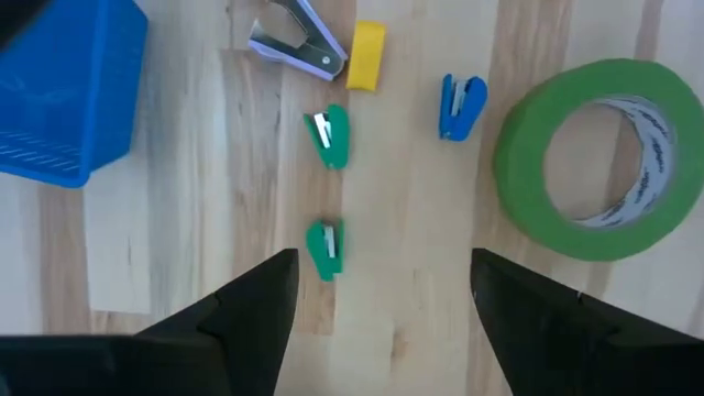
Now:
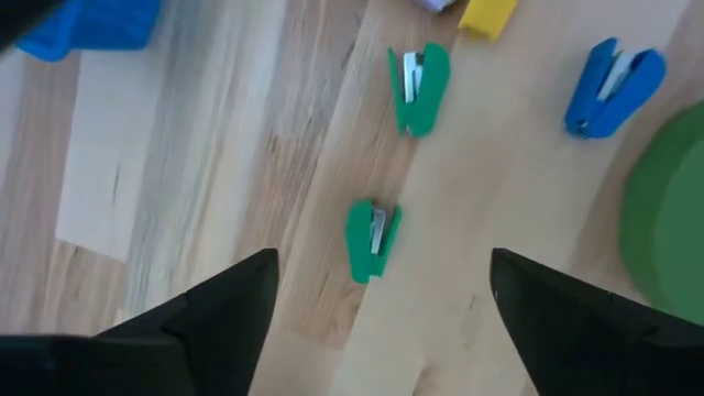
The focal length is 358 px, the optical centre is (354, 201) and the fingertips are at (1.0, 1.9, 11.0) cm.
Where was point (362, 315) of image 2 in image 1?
[338, 305]
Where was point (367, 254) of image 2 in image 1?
[327, 259]
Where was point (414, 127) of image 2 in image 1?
[335, 163]
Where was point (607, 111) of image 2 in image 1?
[459, 122]
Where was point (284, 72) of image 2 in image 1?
[235, 144]
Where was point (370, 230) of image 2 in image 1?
[324, 241]
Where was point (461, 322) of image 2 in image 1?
[412, 292]
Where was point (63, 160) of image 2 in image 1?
[84, 249]
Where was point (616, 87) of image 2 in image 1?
[461, 105]
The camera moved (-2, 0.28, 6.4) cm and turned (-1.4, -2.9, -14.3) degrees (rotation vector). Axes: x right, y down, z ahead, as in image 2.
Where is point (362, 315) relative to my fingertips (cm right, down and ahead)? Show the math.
In image 1: (338, 305)
Lens distortion: small
With the camera's turn undone = (338, 305) rotated by (1.4, 2.9, 14.3) degrees = (332, 291)
Disparity in x = 332 - 362 = -30 px
Pixels from centre = 332 - 354 = -22 px
Depth = (focal length × move right - pixels from centre × move ahead) / disparity = (358 × (-2) - (-22) × 6.4) / (-30) = (-716 - (-140.8)) / (-30) = -575.2 / (-30) = 19.2 cm
Right of the camera = (x - centre x) × depth / focal length = (362 - 354) × 19.2 / 358 = 0.4 cm
Down from the camera = (y - centre y) × depth / focal length = (315 - 201) × 19.2 / 358 = 6.1 cm
From the fingertips = (right, down, depth) - fingertips = (0.4, 6.1, 19.2) - (1.0, 1.9, 11.0) = (-0.6, 4.2, 8.2) cm
Between the fingers? no
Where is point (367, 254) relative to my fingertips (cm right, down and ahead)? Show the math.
In image 1: (327, 259)
Lens distortion: small
With the camera's turn undone = (327, 259) rotated by (1.4, 2.9, 14.3) degrees = (333, 244)
Disparity in x = 333 - 367 = -34 px
Pixels from centre = 333 - 354 = -21 px
Depth = (focal length × move right - pixels from centre × move ahead) / disparity = (358 × (-2) - (-21) × 6.4) / (-34) = (-716 - (-134.4)) / (-34) = -581.6 / (-34) = 17.1 cm
Right of the camera = (x - centre x) × depth / focal length = (367 - 354) × 17.1 / 358 = 0.6 cm
Down from the camera = (y - centre y) × depth / focal length = (254 - 201) × 17.1 / 358 = 2.5 cm
From the fingertips = (right, down, depth) - fingertips = (0.6, 2.5, 17.1) - (1.0, 1.9, 11.0) = (-0.4, 0.6, 6.1) cm
Between the fingers? no
